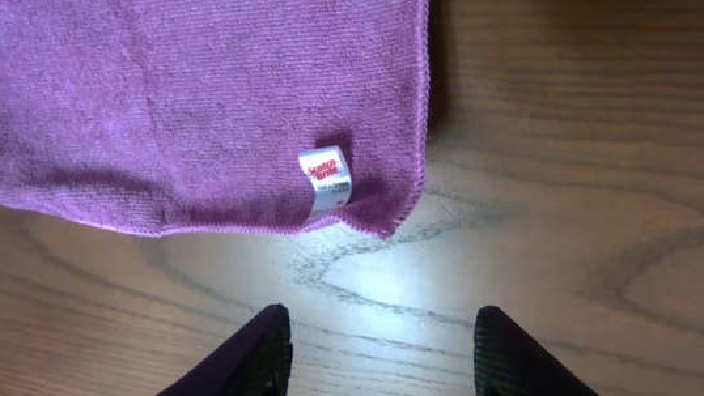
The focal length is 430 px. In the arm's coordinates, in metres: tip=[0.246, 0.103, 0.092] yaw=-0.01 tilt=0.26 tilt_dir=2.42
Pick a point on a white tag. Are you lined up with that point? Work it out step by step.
White tag: pixel (323, 164)
Spot straight below the gripper: (426, 201)
Offset right in the image ~ -0.044 m
Offset up in the image ~ 0.019 m
Image right, in the arm's axes = (cos(yaw), sin(yaw)) = (cos(-0.01), sin(-0.01)) = (1.000, -0.010)
Image up, in the arm's axes = (-sin(yaw), cos(yaw)) = (0.010, 1.000)
Move = offset right * image right + offset up * image up = -0.044 * (1.000, -0.010) + 0.019 * (0.010, 1.000) = (-0.044, 0.019) m
Target = tip + move = (0.246, 0.103) + (-0.044, 0.019) = (0.202, 0.122) m
Length of the move = sqrt((-0.044)**2 + 0.019**2) = 0.048 m
Lined up (within 0.02 m)? 0.048 >= 0.02, so no
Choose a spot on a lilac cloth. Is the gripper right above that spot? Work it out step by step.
Lilac cloth: pixel (169, 67)
Spot straight below the gripper: (426, 201)
Offset right in the image ~ -0.125 m
Offset up in the image ~ 0.060 m
Image right, in the arm's axes = (cos(yaw), sin(yaw)) = (cos(-0.01), sin(-0.01)) = (1.000, -0.010)
Image up, in the arm's axes = (-sin(yaw), cos(yaw)) = (0.010, 1.000)
Move = offset right * image right + offset up * image up = -0.125 * (1.000, -0.010) + 0.060 * (0.010, 1.000) = (-0.124, 0.061) m
Target = tip + move = (0.246, 0.103) + (-0.124, 0.061) = (0.122, 0.164) m
Length of the move = sqrt((-0.124)**2 + 0.061**2) = 0.138 m
Lined up (within 0.02 m)? 0.138 >= 0.02, so no
